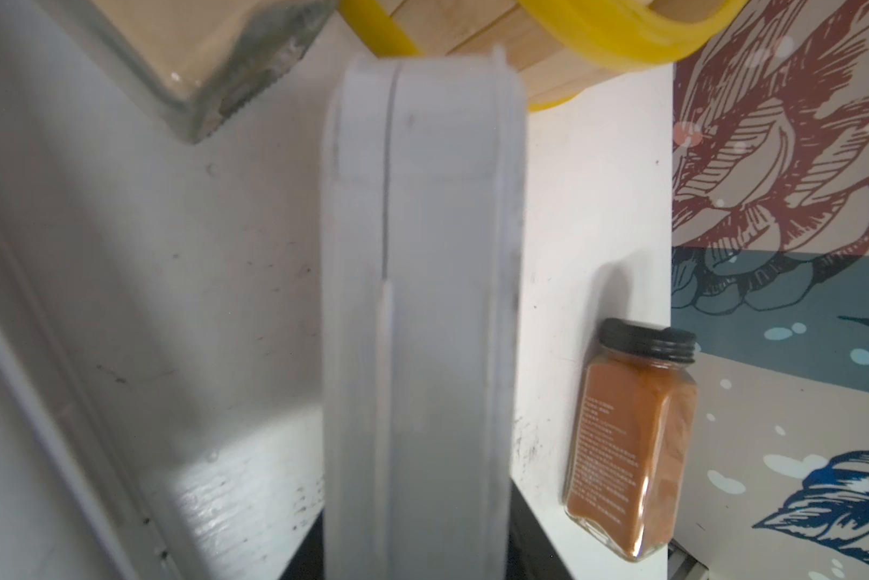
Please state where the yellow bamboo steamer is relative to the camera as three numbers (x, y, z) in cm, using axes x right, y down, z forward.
(4.5, -5.7, 8.8)

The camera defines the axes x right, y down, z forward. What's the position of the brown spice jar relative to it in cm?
(10.4, 7.5, 18.1)

